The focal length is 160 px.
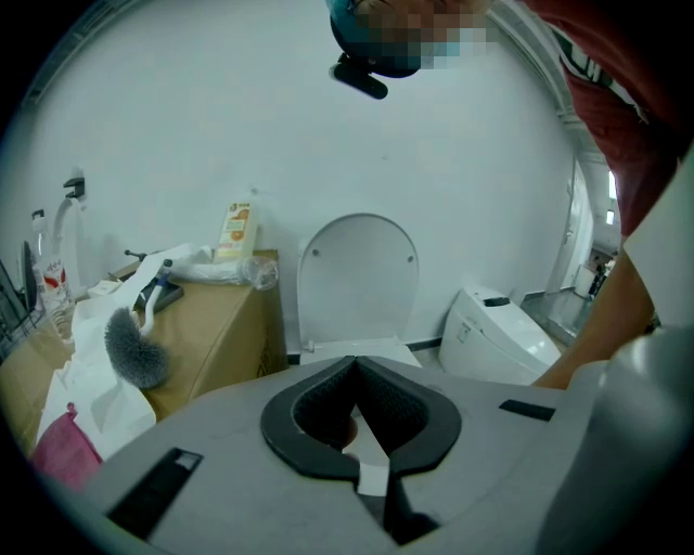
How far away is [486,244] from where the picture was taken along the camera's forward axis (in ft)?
2.744

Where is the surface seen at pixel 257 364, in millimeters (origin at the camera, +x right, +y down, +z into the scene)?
(-225, 216, 341)

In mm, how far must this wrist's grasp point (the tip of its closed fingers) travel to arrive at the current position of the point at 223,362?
223

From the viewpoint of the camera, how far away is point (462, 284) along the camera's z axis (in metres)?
0.845

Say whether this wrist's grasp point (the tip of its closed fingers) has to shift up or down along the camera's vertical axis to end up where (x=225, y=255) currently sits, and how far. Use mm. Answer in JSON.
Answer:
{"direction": "up", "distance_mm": 114}

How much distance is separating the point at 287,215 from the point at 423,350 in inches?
36.87

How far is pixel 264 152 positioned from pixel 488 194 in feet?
4.167

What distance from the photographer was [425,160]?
62.9 centimetres

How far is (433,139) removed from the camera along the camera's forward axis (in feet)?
1.957

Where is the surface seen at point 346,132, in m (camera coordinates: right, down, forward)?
(-0.012, -0.531, 0.488)

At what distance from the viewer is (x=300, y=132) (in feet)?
1.441

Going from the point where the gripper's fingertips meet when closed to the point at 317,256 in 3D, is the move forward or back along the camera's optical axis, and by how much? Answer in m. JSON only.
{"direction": "forward", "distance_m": 0.302}

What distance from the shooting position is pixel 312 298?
0.450 m

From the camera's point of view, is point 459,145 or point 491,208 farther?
point 491,208

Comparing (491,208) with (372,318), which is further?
(491,208)

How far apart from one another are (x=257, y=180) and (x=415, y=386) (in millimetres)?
639

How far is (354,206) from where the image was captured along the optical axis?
2.030 ft

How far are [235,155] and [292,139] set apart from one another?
0.637 ft

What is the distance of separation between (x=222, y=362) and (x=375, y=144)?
31.24 inches

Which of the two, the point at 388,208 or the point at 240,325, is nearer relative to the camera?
the point at 240,325

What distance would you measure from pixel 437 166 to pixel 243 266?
901mm

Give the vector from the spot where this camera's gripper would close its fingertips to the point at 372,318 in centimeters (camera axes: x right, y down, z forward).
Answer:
(7.0, 9.0, 44.1)

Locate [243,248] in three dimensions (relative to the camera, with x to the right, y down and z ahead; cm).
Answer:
(-33.4, -8.8, 45.9)

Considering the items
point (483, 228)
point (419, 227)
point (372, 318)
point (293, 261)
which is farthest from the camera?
point (483, 228)

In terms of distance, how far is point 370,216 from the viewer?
1.395 ft

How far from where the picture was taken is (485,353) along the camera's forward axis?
490 millimetres

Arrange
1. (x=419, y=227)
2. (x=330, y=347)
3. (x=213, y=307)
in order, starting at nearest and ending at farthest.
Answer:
(x=213, y=307) < (x=330, y=347) < (x=419, y=227)
